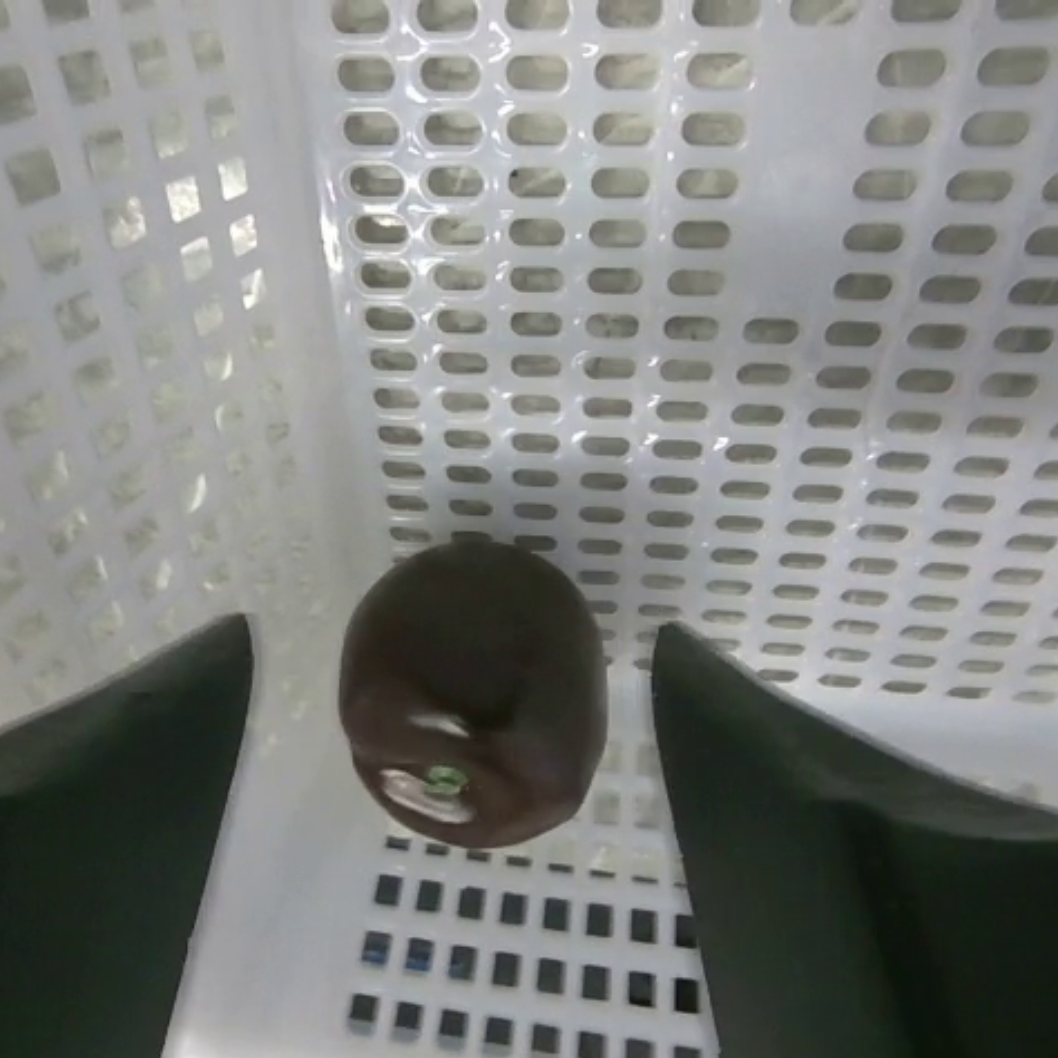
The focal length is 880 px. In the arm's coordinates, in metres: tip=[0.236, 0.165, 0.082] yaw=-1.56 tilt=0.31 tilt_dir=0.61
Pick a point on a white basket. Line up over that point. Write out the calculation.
White basket: pixel (755, 311)
Going straight down, the gripper lands at: (508, 447)
Offset right in the image: about 0.048 m
Offset up in the image: about 0.036 m
Image right, in the arm's axes = (cos(yaw), sin(yaw)) = (cos(-1.56), sin(-1.56)) = (0.011, -1.000)
Image up, in the arm's axes = (-sin(yaw), cos(yaw)) = (1.000, 0.011)
Move = offset right * image right + offset up * image up = 0.048 * (0.011, -1.000) + 0.036 * (1.000, 0.011) = (0.037, -0.048) m
Target = tip + move = (0.236, 0.165) + (0.037, -0.048) = (0.273, 0.117) m
Distance to move = sqrt(0.037^2 + (-0.048)^2) = 0.061 m
Lined up to begin with (within 0.02 m)? 0.061 >= 0.02, so no
